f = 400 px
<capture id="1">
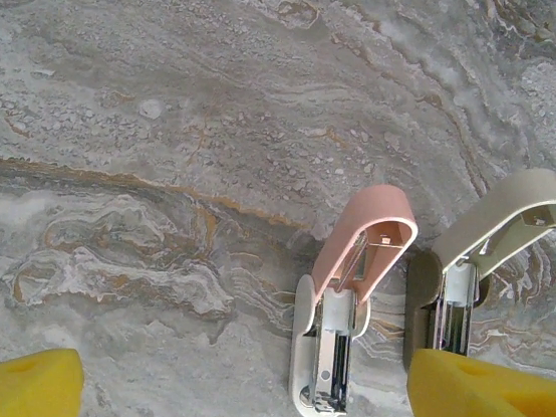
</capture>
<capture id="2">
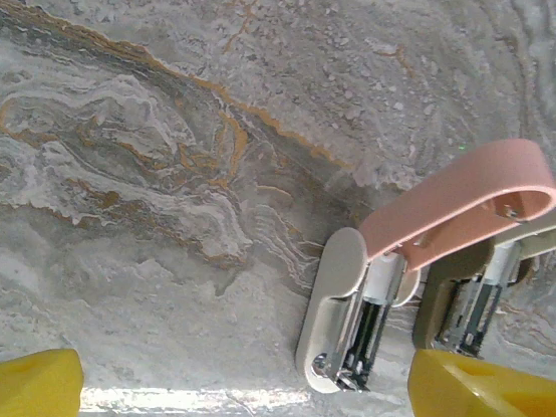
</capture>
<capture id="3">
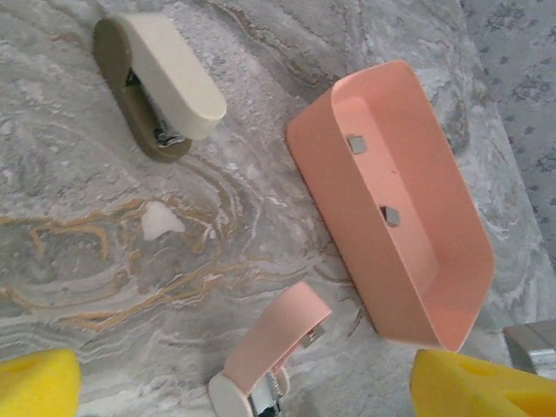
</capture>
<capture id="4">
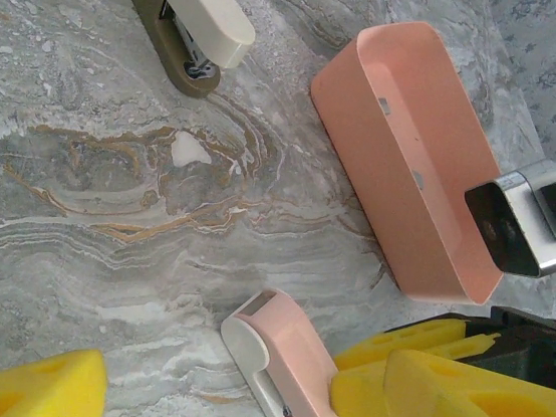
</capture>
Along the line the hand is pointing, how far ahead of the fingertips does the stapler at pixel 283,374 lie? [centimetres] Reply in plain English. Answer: Projected onto the approach axis, the distance from the fingertips to the stapler at pixel 283,374 comes to 4.8cm.
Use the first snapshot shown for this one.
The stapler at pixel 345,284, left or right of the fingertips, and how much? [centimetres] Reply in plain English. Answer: The left/right displacement of the stapler at pixel 345,284 relative to the tool tip is 4.4cm right.
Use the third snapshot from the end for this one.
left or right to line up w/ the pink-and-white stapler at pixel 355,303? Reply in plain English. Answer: Horizontally, the pink-and-white stapler at pixel 355,303 is offset from the gripper to the right.
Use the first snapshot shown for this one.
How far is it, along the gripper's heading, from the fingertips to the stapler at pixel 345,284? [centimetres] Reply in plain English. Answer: Along where the gripper points, the separation between its tips and the stapler at pixel 345,284 is 7.5cm.
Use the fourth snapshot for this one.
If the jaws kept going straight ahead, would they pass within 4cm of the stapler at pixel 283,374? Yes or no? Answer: no
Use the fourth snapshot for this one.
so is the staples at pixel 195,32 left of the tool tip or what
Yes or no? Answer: yes
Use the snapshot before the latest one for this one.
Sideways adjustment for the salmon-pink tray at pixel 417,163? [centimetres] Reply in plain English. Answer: Taken left-right from the claw, the salmon-pink tray at pixel 417,163 is located 14.0cm right.
